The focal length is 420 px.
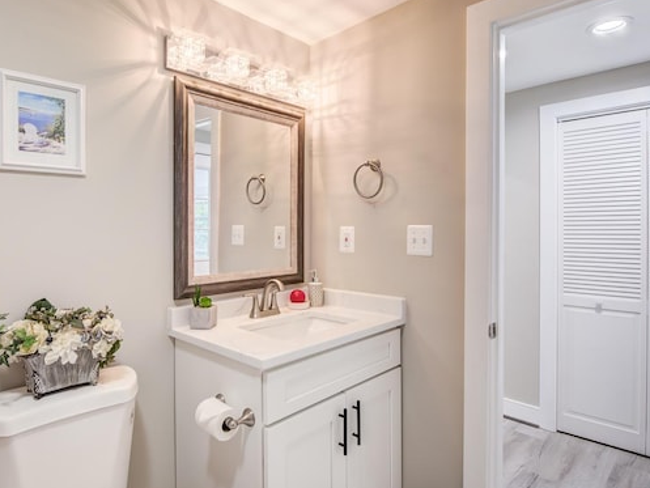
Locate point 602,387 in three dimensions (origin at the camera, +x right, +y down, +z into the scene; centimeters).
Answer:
(170, 88, 268)

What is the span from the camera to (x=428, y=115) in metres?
1.79

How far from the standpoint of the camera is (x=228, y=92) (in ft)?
5.86

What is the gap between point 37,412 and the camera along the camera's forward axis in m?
1.10

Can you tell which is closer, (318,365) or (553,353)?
(318,365)

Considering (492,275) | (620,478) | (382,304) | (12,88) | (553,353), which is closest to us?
(12,88)

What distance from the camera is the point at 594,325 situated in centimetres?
271

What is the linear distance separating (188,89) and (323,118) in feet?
2.47

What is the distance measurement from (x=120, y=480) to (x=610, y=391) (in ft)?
8.97

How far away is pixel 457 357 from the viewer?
1.73m

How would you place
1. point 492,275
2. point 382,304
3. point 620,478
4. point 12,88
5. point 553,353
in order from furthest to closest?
point 553,353 > point 620,478 > point 382,304 > point 492,275 > point 12,88

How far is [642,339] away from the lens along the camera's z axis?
8.35 ft

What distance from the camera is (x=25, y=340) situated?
110 cm

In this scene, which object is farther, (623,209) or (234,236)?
(623,209)

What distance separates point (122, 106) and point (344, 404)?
138cm

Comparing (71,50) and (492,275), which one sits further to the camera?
(492,275)

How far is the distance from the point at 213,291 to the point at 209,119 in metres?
0.73

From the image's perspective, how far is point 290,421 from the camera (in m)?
1.37

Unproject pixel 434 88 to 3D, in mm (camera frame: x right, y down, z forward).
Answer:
(457, -655, 1764)

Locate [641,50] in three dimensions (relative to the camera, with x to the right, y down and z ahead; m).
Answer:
(1.70, -1.04, 2.32)

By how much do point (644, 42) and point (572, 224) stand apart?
1.08 m

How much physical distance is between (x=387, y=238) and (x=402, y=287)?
0.75 ft

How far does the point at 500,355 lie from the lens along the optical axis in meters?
1.66
